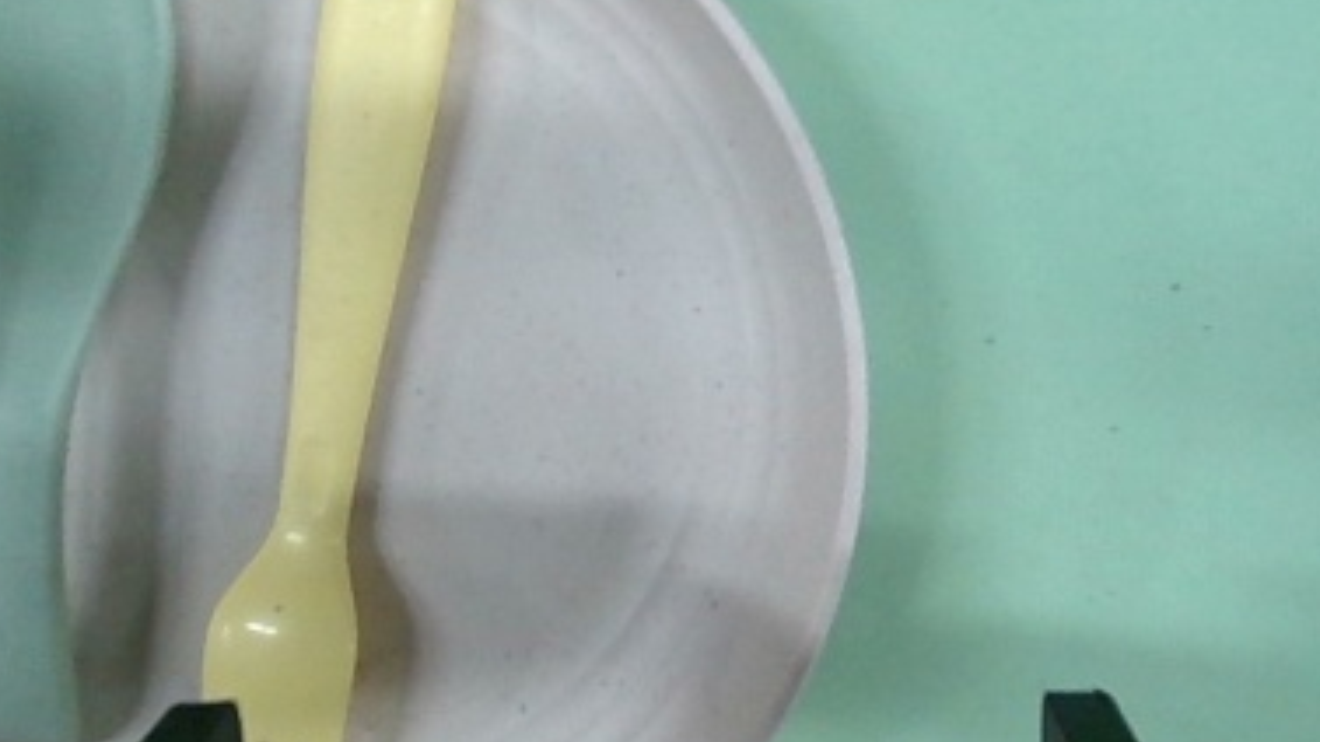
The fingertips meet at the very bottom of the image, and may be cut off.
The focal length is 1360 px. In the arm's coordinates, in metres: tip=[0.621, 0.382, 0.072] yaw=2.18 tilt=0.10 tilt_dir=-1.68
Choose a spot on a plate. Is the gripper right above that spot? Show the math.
Plate: pixel (607, 505)
Going straight down, the gripper lands at: (700, 563)
Error right in the image: about -0.015 m
Error up in the image: about 0.010 m
Image right, in the arm's axes = (cos(yaw), sin(yaw)) = (cos(2.18), sin(2.18)) = (-0.572, 0.820)
Image up, in the arm's axes = (-sin(yaw), cos(yaw)) = (-0.820, -0.572)
Move = error right * image right + error up * image up = -0.015 * (-0.572, 0.820) + 0.010 * (-0.820, -0.572) = (0.000, -0.018) m
Goal = tip + move = (0.621, 0.382) + (0.000, -0.018) = (0.621, 0.364) m
Length of the move = sqrt(0.000^2 + (-0.018)^2) = 0.018 m
Lined up (within 0.02 m)? 0.018 < 0.02, so yes
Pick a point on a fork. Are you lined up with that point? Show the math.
Fork: pixel (281, 638)
Going straight down, the gripper lands at: (700, 563)
Error right in the image: about -0.068 m
Error up in the image: about -0.010 m
Image right, in the arm's axes = (cos(yaw), sin(yaw)) = (cos(2.18), sin(2.18)) = (-0.572, 0.820)
Image up, in the arm's axes = (-sin(yaw), cos(yaw)) = (-0.820, -0.572)
Move = error right * image right + error up * image up = -0.068 * (-0.572, 0.820) + (-0.010) * (-0.820, -0.572) = (0.047, -0.050) m
Goal = tip + move = (0.621, 0.382) + (0.047, -0.050) = (0.668, 0.332) m
Length of the move = sqrt(0.047^2 + (-0.050)^2) = 0.069 m
Lined up (within 0.02 m)? 0.069 >= 0.02, so no
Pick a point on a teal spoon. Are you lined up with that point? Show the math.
Teal spoon: pixel (64, 33)
Going straight down, the gripper lands at: (700, 563)
Error right in the image: about -0.096 m
Error up in the image: about 0.090 m
Image right, in the arm's axes = (cos(yaw), sin(yaw)) = (cos(2.18), sin(2.18)) = (-0.572, 0.820)
Image up, in the arm's axes = (-sin(yaw), cos(yaw)) = (-0.820, -0.572)
Move = error right * image right + error up * image up = -0.096 * (-0.572, 0.820) + 0.090 * (-0.820, -0.572) = (-0.019, -0.130) m
Goal = tip + move = (0.621, 0.382) + (-0.019, -0.130) = (0.602, 0.252) m
Length of the move = sqrt((-0.019)^2 + (-0.130)^2) = 0.131 m
Lined up (within 0.02 m)? 0.131 >= 0.02, so no
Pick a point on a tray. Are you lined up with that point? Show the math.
Tray: pixel (1244, 138)
Going straight down, the gripper lands at: (700, 563)
Error right in the image: about 0.092 m
Error up in the image: about 0.071 m
Image right, in the arm's axes = (cos(yaw), sin(yaw)) = (cos(2.18), sin(2.18)) = (-0.572, 0.820)
Image up, in the arm's axes = (-sin(yaw), cos(yaw)) = (-0.820, -0.572)
Move = error right * image right + error up * image up = 0.092 * (-0.572, 0.820) + 0.071 * (-0.820, -0.572) = (-0.111, 0.035) m
Goal = tip + move = (0.621, 0.382) + (-0.111, 0.035) = (0.510, 0.417) m
Length of the move = sqrt((-0.111)^2 + 0.035^2) = 0.116 m
Lined up (within 0.02 m)? 0.116 >= 0.02, so no
